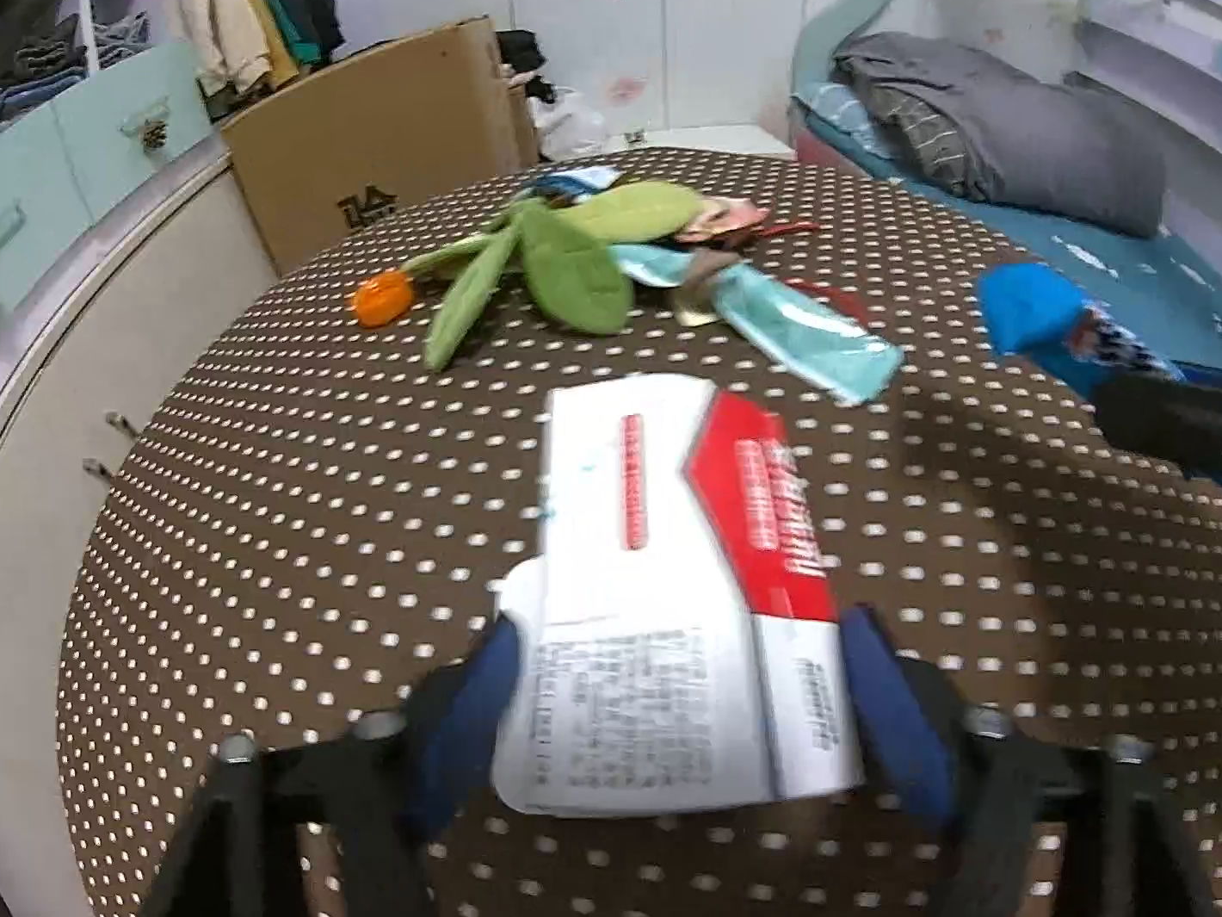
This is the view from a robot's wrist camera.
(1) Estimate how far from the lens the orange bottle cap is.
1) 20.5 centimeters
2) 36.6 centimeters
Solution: 1)
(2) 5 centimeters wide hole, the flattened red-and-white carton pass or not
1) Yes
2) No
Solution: 2)
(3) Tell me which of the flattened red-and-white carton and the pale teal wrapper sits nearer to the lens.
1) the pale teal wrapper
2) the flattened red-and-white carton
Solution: 2)
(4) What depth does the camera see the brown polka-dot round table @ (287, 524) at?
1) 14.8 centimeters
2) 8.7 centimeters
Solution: 1)
